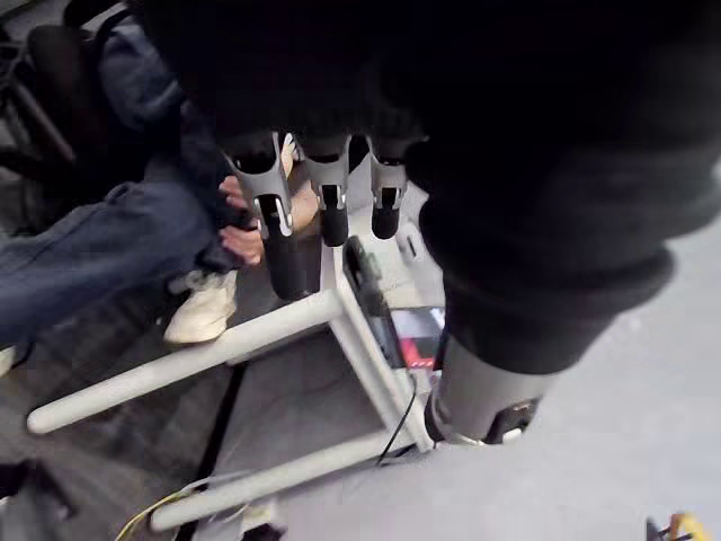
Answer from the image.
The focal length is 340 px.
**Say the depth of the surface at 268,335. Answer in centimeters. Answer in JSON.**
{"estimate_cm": 64}

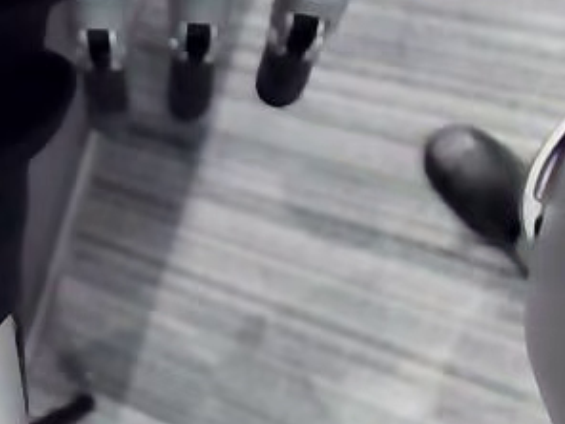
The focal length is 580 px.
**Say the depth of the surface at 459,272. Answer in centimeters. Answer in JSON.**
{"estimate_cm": 57}

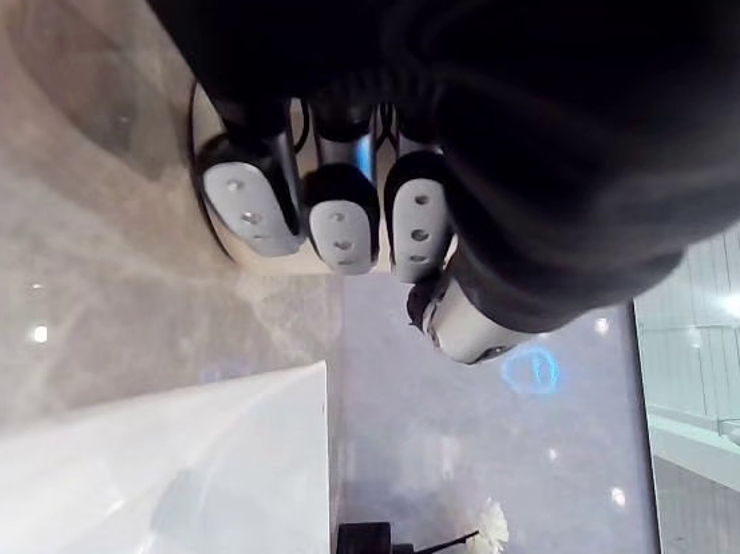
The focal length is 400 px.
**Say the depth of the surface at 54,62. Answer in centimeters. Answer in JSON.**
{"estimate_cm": 9}

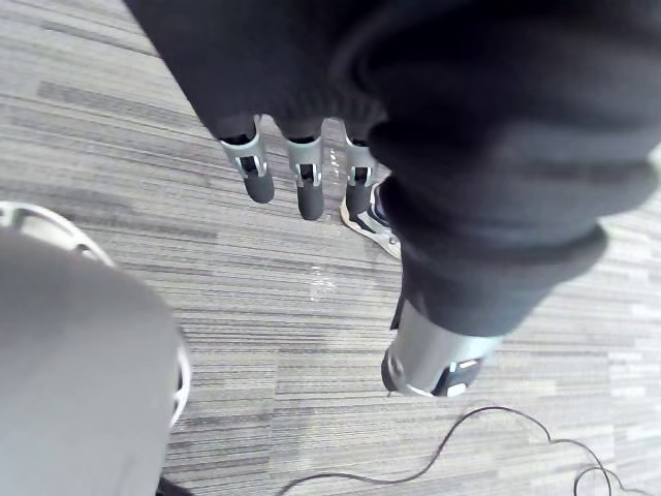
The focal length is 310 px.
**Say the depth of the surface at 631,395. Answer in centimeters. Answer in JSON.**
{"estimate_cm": 91}

